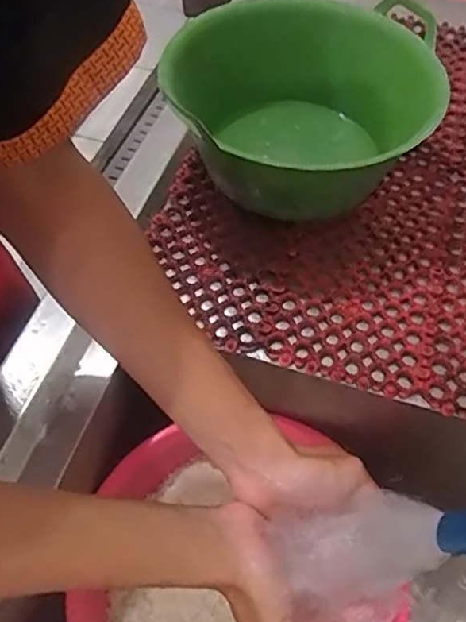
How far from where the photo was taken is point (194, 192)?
627 millimetres

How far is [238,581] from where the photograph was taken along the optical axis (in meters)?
0.387

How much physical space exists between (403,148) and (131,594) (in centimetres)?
46.6

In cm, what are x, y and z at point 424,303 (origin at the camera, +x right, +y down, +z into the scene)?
(17.6, -0.8, 55.1)

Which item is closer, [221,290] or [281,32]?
[221,290]

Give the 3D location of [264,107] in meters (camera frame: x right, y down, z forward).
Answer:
(0.036, -0.233, 0.681)

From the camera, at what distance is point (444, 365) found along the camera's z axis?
0.515 metres

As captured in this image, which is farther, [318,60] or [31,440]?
[318,60]

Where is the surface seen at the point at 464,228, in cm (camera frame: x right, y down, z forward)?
(23.6, -8.4, 60.6)

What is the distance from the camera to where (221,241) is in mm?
593

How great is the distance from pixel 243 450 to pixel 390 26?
45.5 cm

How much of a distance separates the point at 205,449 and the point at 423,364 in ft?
0.683

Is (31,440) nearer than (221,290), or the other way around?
(31,440)

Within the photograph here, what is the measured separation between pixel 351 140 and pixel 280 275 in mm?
203

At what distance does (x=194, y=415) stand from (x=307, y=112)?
0.405 metres

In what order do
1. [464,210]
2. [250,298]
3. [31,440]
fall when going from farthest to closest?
[464,210], [250,298], [31,440]

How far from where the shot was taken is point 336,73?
0.651 metres

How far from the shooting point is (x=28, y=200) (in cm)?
36.3

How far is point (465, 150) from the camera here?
667 mm

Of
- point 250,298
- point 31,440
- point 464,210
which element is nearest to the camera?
point 31,440

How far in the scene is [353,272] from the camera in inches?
22.71

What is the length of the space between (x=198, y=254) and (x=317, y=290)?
120mm

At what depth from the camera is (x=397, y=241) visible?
1.956ft
